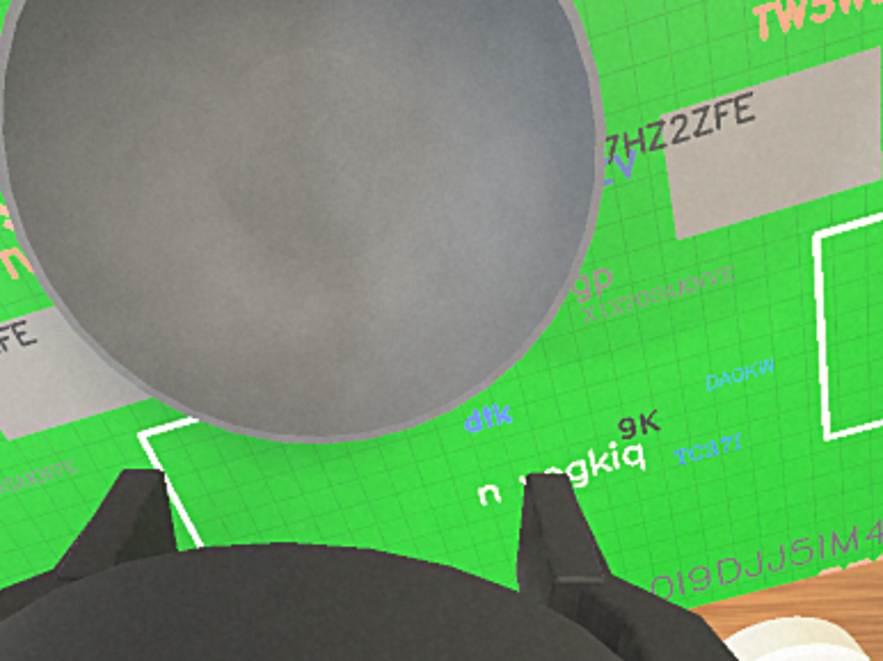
Q: Which of the spot at pixel (12,357) and the spot at pixel (218,346) sits nearer to my fingertips?
A: The spot at pixel (218,346)
Q: The bowl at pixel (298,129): still ahead of the fingertips after they advance 10 in in the direction they face? Answer yes or no.
A: No
Q: Does the bowl appear on the left or right relative to the tool tip?
A: Left
